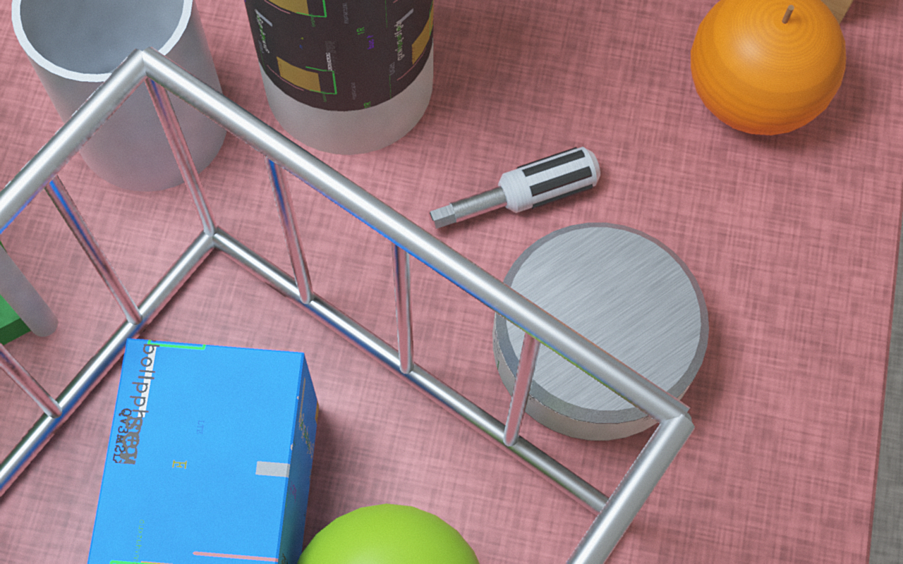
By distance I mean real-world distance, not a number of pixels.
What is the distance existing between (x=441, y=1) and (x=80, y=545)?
290 millimetres

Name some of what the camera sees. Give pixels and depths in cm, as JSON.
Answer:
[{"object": "can", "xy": [612, 311], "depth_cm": 52.1}]

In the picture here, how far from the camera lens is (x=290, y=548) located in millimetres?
480

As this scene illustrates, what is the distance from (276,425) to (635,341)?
14.6 cm

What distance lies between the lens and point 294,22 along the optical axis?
487 millimetres

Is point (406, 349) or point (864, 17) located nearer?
point (406, 349)

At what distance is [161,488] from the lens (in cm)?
45.6

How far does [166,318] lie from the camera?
1.817ft

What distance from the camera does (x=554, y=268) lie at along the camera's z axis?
1.728 ft

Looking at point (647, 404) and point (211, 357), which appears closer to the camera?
point (647, 404)

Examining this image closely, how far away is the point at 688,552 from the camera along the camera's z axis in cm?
52.2

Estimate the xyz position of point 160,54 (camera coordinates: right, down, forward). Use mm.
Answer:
(-94, -73, 425)

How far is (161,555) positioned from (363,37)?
20.2 centimetres

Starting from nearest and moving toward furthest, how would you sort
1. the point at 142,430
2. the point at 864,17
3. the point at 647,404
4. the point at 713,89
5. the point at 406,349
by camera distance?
the point at 647,404, the point at 142,430, the point at 406,349, the point at 713,89, the point at 864,17

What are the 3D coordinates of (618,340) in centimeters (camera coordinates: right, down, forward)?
(6.5, 2.3, 51.6)

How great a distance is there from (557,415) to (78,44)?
25.6 cm

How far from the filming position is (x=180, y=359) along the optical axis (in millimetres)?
473

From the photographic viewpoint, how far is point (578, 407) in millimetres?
507
